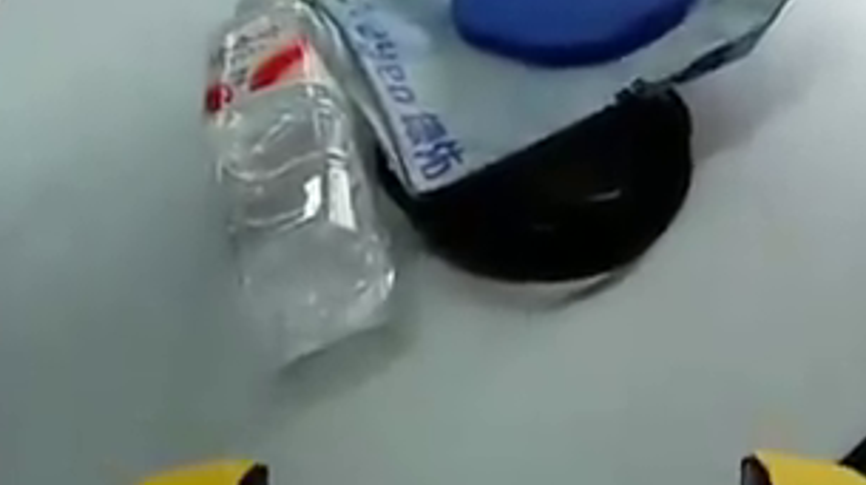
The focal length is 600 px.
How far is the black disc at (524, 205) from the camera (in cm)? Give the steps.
Actual size ≈ 9.7 cm
Edges: (417, 231), (690, 166)
Apparent size = √((690 - 417)² + (231 - 166)²) = 281 px
Depth = focal length · actual size / apparent size = 600 · 9.7 / 281 = 20.7 cm
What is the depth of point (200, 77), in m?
0.290
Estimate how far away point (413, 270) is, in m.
0.197
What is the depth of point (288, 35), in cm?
20.1
